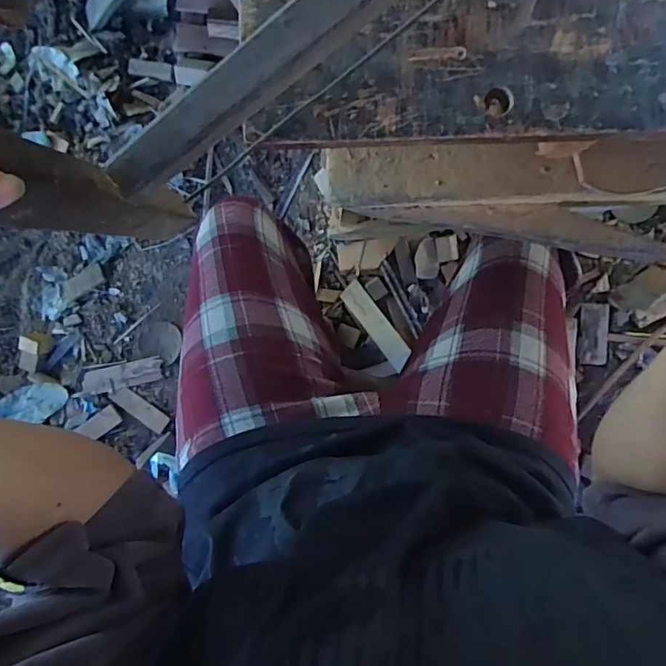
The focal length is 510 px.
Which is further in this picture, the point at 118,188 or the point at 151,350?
the point at 151,350

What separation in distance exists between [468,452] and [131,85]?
42.36 inches

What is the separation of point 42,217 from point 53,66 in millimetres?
1106

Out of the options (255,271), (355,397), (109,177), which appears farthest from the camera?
(255,271)

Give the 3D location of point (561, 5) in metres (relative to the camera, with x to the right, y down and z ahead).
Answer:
(0.162, -0.232, 0.369)

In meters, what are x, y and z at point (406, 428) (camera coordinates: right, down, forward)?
(0.067, 0.088, 0.466)

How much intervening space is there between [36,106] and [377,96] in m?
1.056

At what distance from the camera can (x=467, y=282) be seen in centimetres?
63.0

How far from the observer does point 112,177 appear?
0.274 meters

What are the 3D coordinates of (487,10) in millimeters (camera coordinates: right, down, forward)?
(110, -230, 371)

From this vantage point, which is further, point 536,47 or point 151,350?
point 151,350

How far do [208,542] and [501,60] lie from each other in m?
0.458

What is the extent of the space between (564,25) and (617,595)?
0.366m

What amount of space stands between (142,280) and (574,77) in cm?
93.5

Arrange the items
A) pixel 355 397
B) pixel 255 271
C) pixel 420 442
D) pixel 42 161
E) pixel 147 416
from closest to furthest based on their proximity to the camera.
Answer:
pixel 42 161 → pixel 420 442 → pixel 355 397 → pixel 255 271 → pixel 147 416

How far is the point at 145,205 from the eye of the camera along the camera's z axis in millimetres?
317

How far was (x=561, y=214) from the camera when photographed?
0.498m

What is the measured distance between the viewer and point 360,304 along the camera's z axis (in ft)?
3.580

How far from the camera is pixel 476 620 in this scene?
9.55 inches

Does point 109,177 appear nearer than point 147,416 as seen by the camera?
Yes

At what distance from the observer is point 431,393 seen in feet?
1.729

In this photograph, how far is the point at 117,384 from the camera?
1077 millimetres

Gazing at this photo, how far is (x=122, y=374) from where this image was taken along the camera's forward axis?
107.9 centimetres
